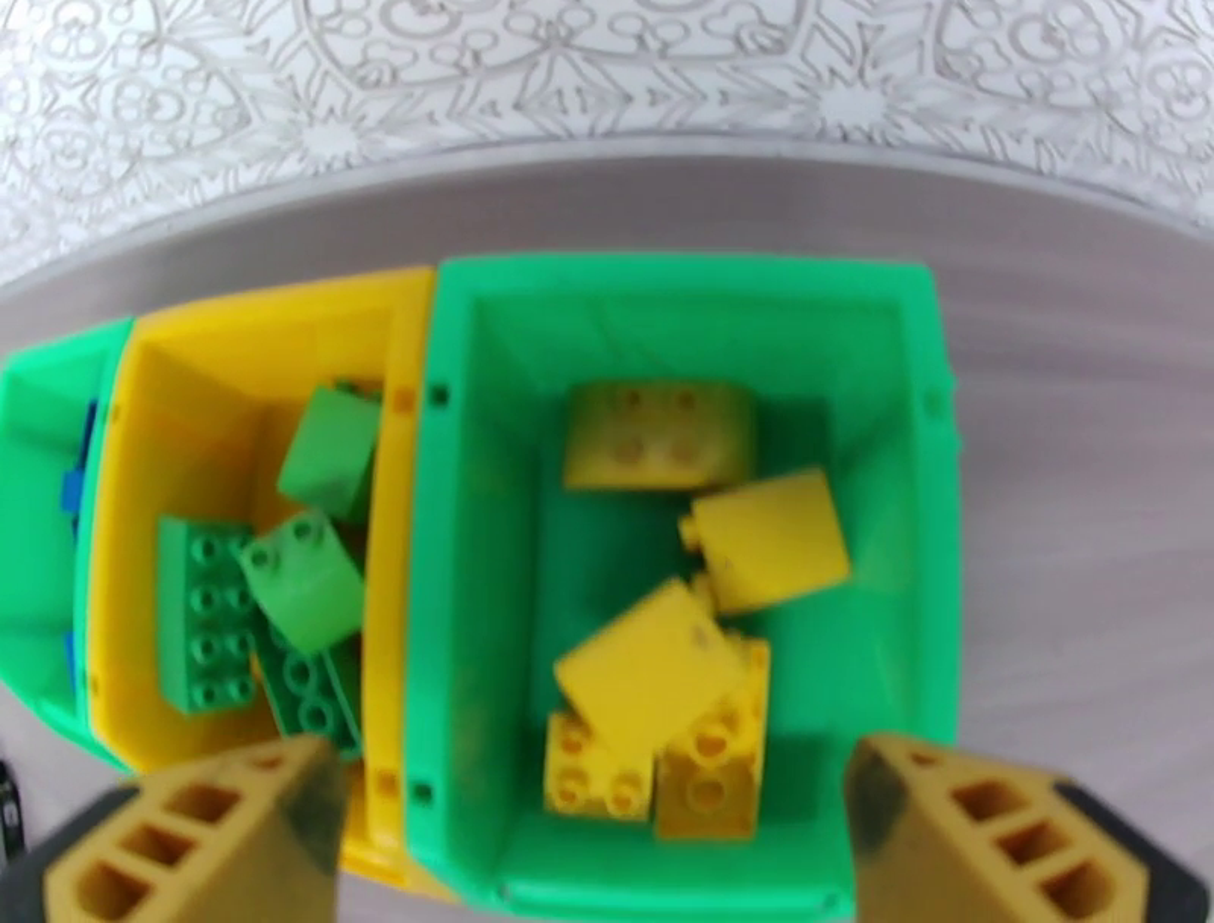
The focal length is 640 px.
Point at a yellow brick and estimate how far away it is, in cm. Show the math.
Location: (768, 539)
Opposite edges: (747, 484), (781, 602)
Apparent span = √((781 - 747)² + (602 - 484)²) = 123 px
Actual span ≈ 3.3 cm
Distance from the camera = focal length × actual span / apparent span = 640 × 3.3 / 123 = 17.2 cm
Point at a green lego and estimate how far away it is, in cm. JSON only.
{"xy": [204, 600], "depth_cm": 16.8}
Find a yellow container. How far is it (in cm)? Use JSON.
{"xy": [220, 372], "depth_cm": 19.4}
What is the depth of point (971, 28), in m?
0.16
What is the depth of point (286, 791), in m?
0.07
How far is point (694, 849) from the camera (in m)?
0.16
